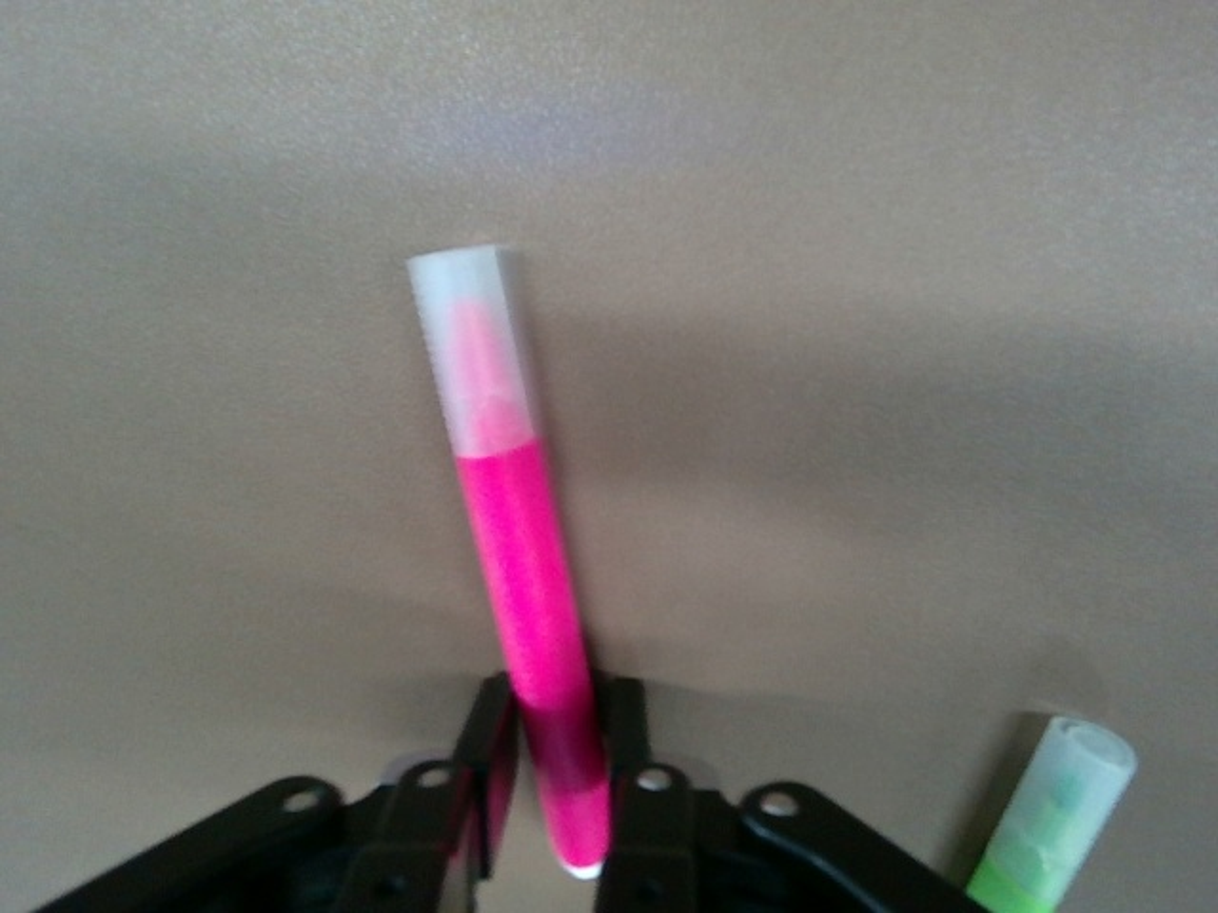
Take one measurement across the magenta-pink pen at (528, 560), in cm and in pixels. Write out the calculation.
Actual size ≈ 1.5 cm
Edges: (484, 572), (563, 552)
Size in pixels = sqrt((563 - 484)^2 + (572 - 552)^2) = 81 px
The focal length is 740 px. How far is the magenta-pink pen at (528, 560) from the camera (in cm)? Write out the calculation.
Depth = focal length * actual size / size in pixels = 740 * 1.5 / 81 = 13.7 cm
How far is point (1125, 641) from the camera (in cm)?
14.4
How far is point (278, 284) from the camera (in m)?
0.137
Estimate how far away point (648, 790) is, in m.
0.115
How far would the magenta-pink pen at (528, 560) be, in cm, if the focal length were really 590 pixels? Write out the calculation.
Depth = focal length * actual size / size in pixels = 590 * 1.5 / 81 = 10.9 cm
